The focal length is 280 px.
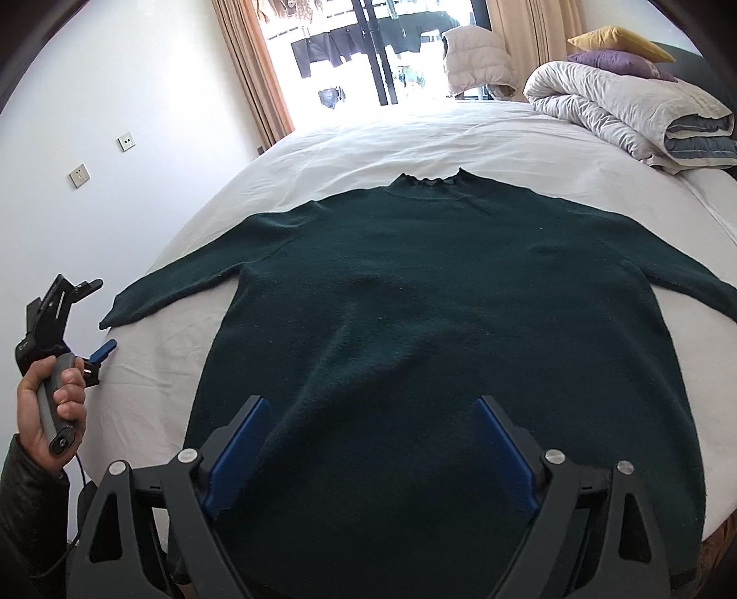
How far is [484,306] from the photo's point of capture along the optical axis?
230 mm

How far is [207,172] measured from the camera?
1.468 metres

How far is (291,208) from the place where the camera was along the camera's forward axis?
44.5 cm

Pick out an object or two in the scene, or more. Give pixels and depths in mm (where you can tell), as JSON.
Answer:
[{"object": "rolled grey duvet", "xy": [636, 115]}, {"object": "beige padded jacket", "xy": [474, 59]}, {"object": "white bed", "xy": [414, 138], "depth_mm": 625}, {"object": "dark green sweater", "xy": [441, 323], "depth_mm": 227}]

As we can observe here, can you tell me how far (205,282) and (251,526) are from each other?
311 millimetres

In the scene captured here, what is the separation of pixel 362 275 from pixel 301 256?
92mm

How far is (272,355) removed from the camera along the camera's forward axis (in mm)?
239

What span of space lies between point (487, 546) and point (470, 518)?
0.077ft

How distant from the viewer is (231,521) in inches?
5.70

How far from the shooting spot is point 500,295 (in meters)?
0.234

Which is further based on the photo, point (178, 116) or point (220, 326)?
point (178, 116)

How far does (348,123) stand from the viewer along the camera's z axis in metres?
0.927

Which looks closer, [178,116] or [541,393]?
[541,393]

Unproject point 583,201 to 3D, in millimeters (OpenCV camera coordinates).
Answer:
(341, -189, 327)

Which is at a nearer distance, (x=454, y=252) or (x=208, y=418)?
(x=208, y=418)

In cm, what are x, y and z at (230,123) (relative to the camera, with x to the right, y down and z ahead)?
(-107.7, -150.7, 159.4)

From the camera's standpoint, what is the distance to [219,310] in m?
0.302

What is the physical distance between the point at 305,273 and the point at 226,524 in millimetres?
254
